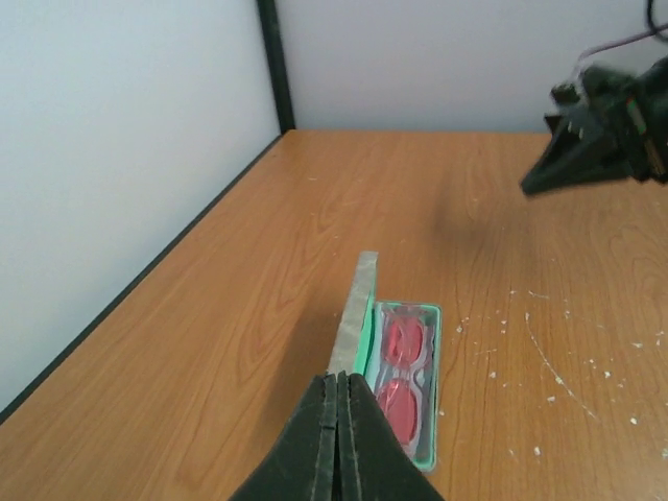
Looking through the camera, the spot at (42, 224) is about 0.408 m away.
The camera is separated from the spot at (197, 46) by 0.608 m.
By my estimate, the spot at (320, 177) is 0.675 m from the camera.
The range from the camera to the spot at (484, 451) is 0.300 m.
The distance between the lens and the spot at (98, 172) is 0.465 m.
Taking depth into account, the spot at (197, 46) and the spot at (98, 172) are 0.269 m apart.
